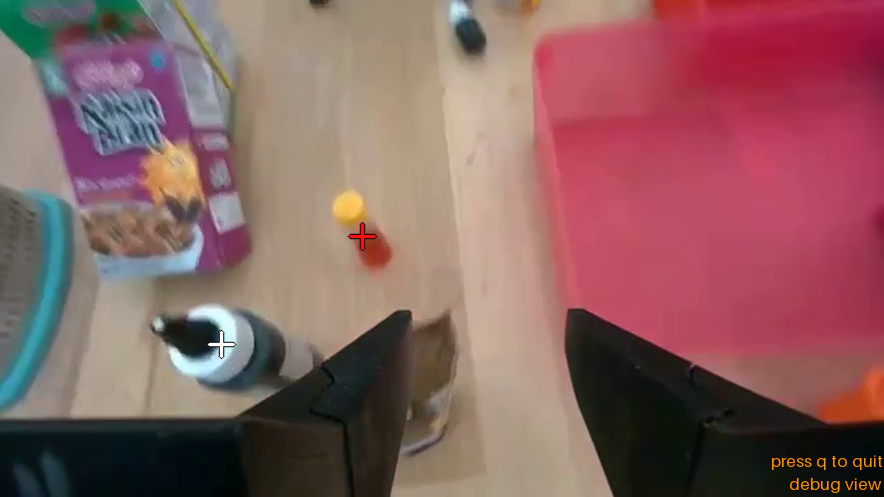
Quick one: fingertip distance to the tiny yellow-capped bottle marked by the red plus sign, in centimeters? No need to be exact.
About 15 cm straight-line.
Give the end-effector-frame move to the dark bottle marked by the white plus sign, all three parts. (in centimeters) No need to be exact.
You'd move 9 cm left, 4 cm down and 5 cm forward.
